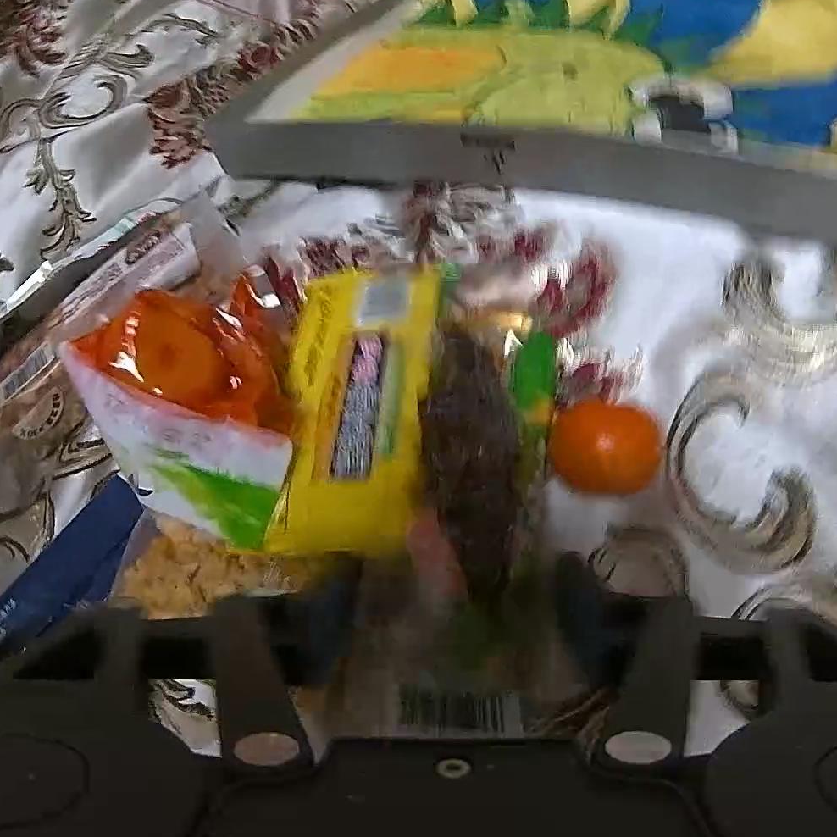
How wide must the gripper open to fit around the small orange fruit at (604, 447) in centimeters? About 3.3cm across.
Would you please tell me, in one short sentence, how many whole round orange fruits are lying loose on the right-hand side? There is one loose round orange fruit.
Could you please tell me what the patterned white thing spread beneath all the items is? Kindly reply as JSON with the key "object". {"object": "cloth"}
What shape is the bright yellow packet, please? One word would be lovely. Rectangular
